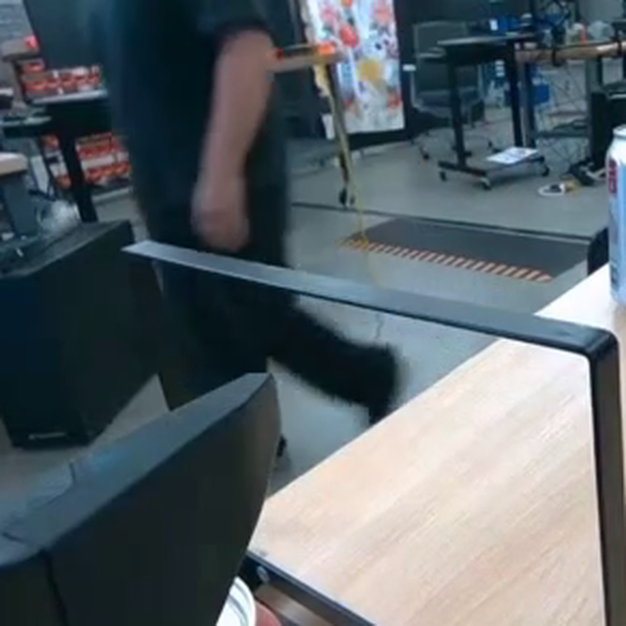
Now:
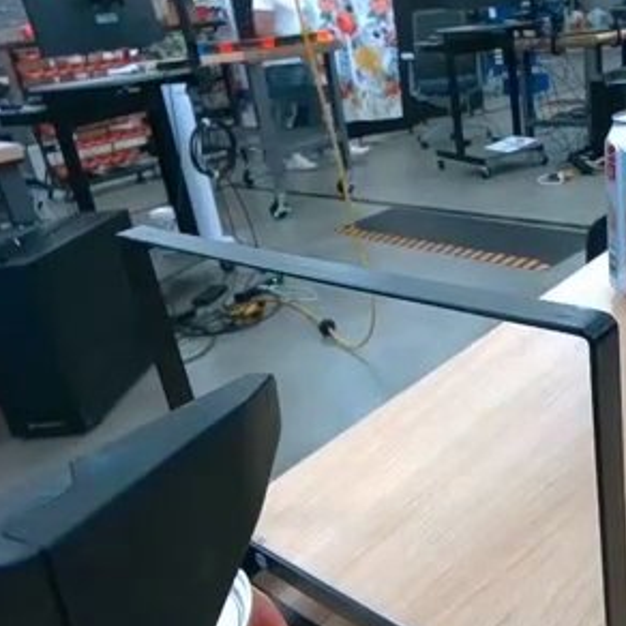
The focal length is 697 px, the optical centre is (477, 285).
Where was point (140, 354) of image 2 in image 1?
[142, 363]
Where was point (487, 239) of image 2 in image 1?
[489, 249]
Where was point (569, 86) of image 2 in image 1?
[570, 98]
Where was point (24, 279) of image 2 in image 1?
[26, 290]
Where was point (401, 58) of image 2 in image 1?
[403, 70]
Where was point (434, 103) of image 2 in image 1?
[435, 115]
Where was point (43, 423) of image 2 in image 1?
[45, 433]
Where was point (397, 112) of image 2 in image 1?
[399, 123]
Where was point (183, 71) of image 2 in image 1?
hidden
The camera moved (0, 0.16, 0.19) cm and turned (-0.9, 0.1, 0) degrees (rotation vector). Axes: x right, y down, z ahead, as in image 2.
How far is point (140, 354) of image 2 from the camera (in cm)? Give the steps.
Match in image 1: (142, 363)
Lens distortion: small
With the camera's turn undone = (142, 363) rotated by (0.9, -0.1, 0) degrees = (141, 352)
Shift in y = 352 - 354 = -2 px, too small to triangulate
Estimated depth ~ 256.3 cm
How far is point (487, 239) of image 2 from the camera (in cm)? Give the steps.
Match in image 1: (489, 249)
Lens distortion: small
With the camera's turn undone = (489, 249) rotated by (0.9, -0.1, 0) degrees = (488, 238)
Shift in x = 488 - 487 = 1 px, too small to triangulate
Estimated depth ~ 312.8 cm
